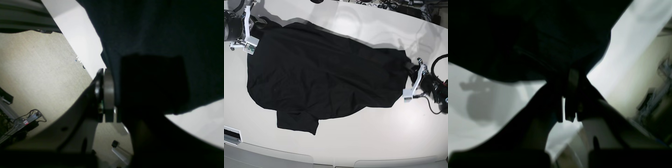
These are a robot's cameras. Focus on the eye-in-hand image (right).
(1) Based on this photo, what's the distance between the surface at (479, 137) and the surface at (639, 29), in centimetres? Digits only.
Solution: 40.4
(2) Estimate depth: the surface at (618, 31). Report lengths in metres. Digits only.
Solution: 0.236
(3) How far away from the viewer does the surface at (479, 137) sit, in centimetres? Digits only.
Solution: 28.2
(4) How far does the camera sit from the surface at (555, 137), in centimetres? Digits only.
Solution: 34.9
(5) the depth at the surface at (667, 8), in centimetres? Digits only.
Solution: 23.8
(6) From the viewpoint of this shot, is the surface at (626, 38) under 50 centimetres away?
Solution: yes
